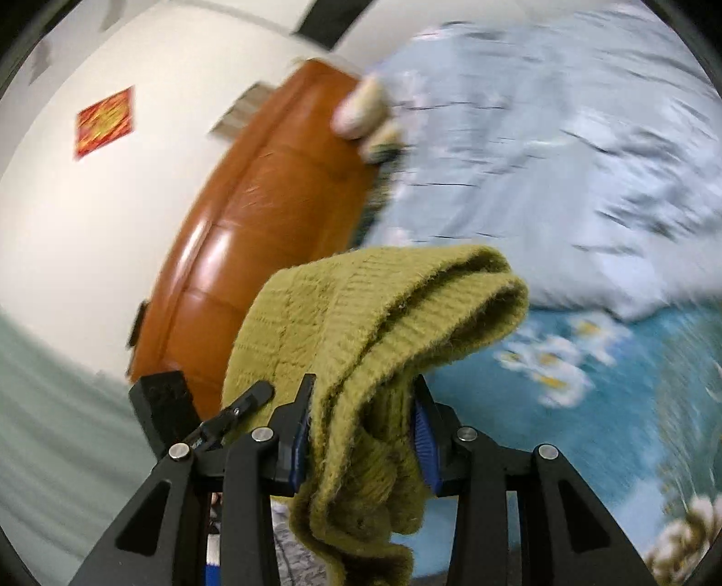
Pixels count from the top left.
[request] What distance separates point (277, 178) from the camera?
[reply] 1004 mm
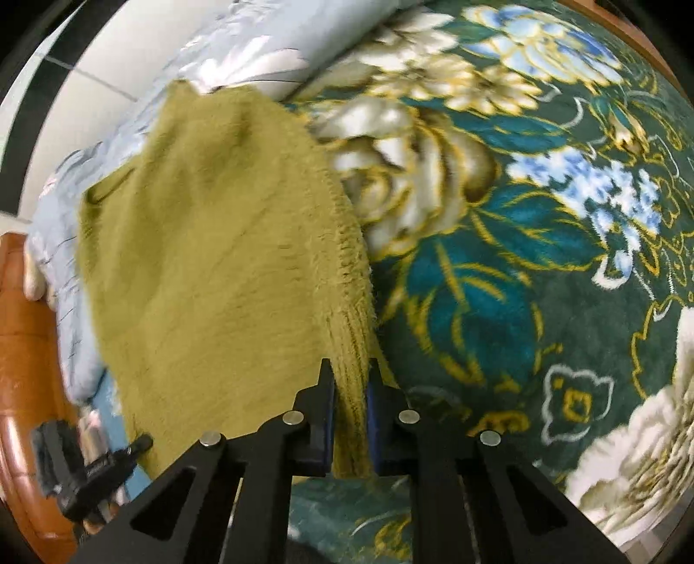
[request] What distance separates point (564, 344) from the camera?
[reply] 108 mm
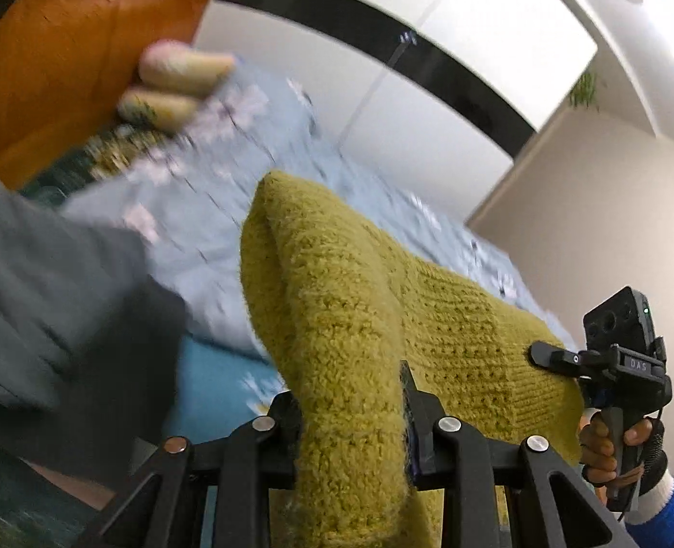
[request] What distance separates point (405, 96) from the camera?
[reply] 1400 mm
